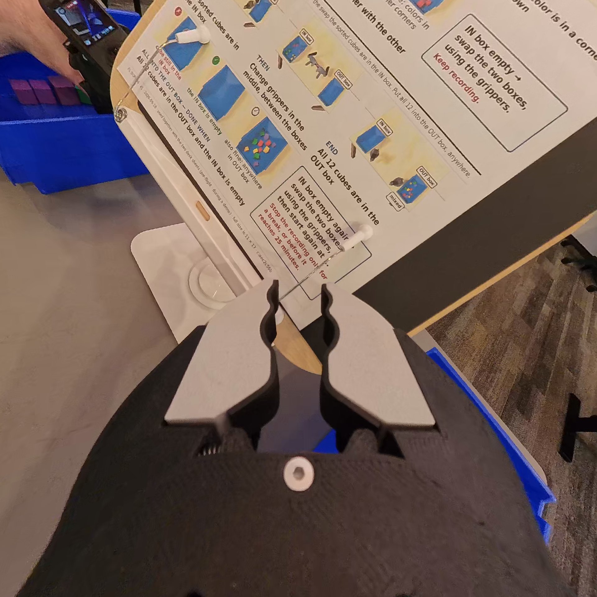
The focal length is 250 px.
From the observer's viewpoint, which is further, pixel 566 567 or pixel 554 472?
pixel 554 472

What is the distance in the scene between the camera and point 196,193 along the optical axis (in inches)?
7.91

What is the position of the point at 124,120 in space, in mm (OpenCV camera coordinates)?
(-135, -138, 194)

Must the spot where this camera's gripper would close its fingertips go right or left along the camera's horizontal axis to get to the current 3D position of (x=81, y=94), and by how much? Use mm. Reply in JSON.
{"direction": "left", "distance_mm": 339}

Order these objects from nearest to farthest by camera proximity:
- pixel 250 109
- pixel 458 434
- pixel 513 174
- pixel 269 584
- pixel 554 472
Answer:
1. pixel 269 584
2. pixel 458 434
3. pixel 513 174
4. pixel 250 109
5. pixel 554 472

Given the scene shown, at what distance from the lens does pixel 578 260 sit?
2.879 meters

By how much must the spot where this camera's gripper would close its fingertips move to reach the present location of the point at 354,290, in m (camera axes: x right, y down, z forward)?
(0.038, 0.002, 0.028)

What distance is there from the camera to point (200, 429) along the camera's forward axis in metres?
0.062

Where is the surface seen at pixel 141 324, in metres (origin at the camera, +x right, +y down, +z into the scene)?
(-0.189, 0.031, 0.302)

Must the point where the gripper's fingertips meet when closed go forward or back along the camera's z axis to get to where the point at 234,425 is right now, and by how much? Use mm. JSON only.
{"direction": "back", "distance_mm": 79}

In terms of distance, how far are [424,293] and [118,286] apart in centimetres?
33.9

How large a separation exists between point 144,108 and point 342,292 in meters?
0.243

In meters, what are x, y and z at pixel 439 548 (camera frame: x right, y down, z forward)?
(0.023, 0.041, 0.041)

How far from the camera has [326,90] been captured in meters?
0.173

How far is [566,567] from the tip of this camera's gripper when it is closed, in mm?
2239

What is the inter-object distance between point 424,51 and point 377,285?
0.149 metres

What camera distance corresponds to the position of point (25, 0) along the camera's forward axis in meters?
0.259

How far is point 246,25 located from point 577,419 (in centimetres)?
264.9

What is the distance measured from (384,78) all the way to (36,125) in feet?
1.101

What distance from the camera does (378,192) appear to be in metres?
0.167

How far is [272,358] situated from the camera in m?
0.081

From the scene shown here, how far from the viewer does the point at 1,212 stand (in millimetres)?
298

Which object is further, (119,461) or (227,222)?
(227,222)

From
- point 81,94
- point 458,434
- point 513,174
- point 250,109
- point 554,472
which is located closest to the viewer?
point 458,434

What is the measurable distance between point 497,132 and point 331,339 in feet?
0.529

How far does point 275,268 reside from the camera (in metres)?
0.188

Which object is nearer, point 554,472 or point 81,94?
point 81,94
